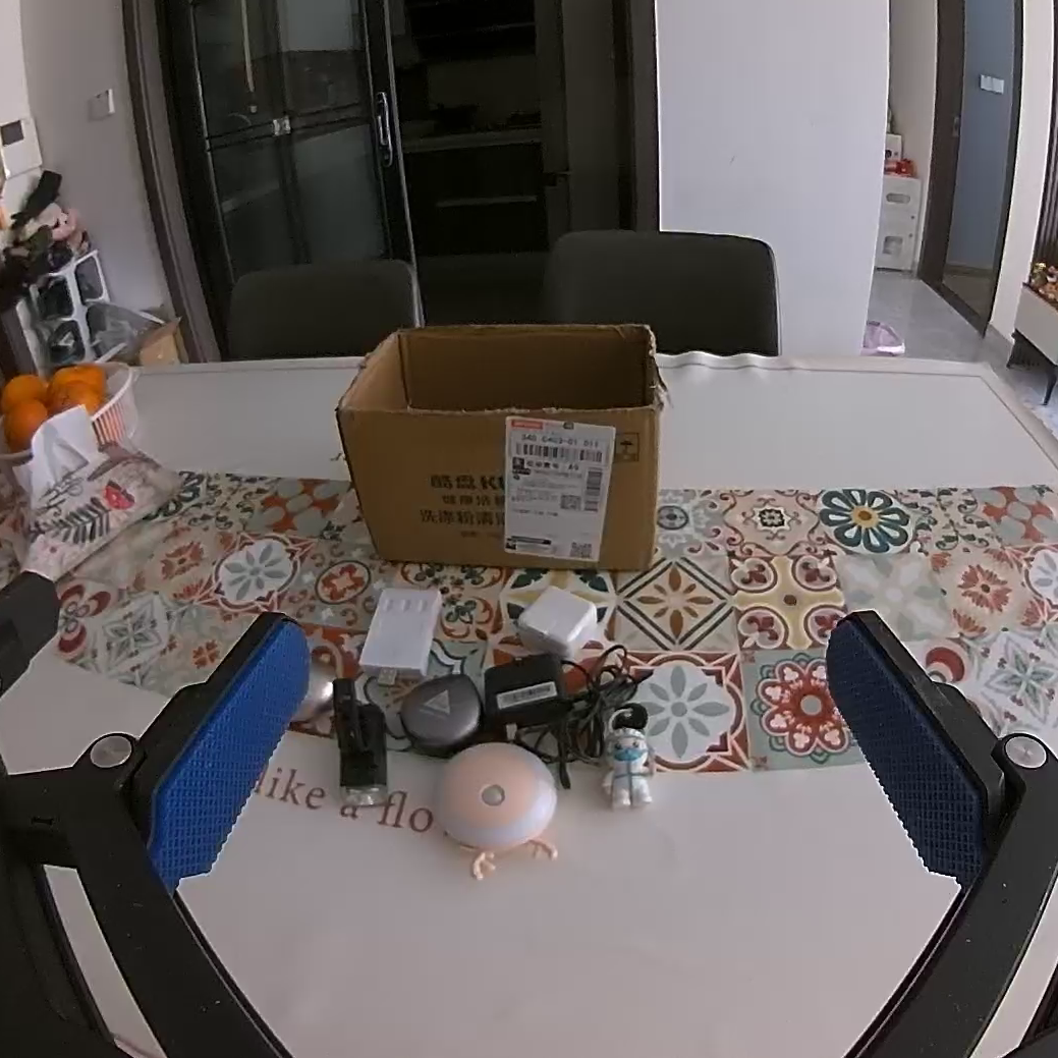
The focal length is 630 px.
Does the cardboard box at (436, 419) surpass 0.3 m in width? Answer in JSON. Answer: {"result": false}
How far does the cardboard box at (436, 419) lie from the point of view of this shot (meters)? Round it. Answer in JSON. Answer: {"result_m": 0.42}
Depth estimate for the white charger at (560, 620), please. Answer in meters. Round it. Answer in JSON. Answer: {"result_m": 0.42}
